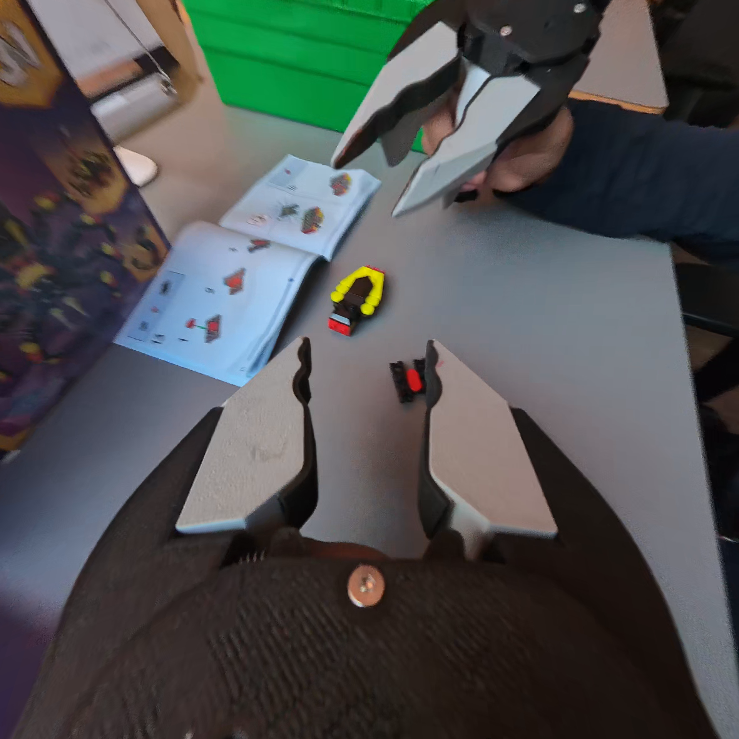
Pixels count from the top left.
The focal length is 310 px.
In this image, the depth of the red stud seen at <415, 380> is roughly 20 cm.
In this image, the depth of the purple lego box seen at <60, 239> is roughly 16 cm.
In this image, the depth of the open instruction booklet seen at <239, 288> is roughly 21 cm.
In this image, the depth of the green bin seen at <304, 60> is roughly 32 cm.
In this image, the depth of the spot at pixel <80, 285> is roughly 18 cm.
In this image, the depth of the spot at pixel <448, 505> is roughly 7 cm.
